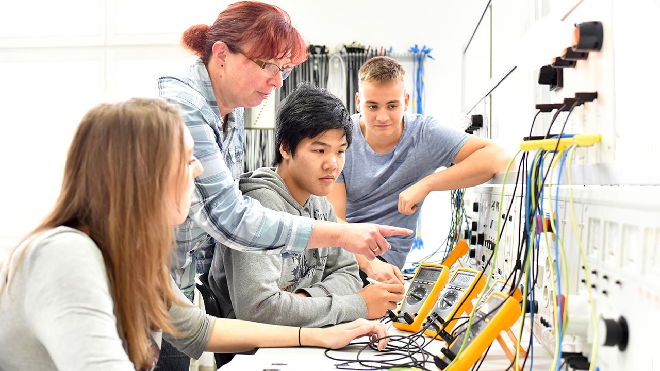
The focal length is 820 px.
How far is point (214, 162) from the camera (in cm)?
173.5
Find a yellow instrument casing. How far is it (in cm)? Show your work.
Pixel: (456, 298)
Edges: (428, 335), (476, 270)
Span in pixels = √((476 − 428)² + (335 − 270)²) = 81 px
Real span ≈ 18.2 cm
Distance = focal length × real span ÷ span in pixels = 820 × 18.2 ÷ 81 = 184.2 cm
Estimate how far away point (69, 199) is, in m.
1.32
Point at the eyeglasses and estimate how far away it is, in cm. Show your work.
Pixel: (269, 67)
Edges: (234, 48), (289, 74)
Span in pixels = √((289 − 234)² + (74 − 48)²) = 61 px
Real span ≈ 13.9 cm
Distance = focal length × real span ÷ span in pixels = 820 × 13.9 ÷ 61 = 186.9 cm
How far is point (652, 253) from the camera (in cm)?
119.7
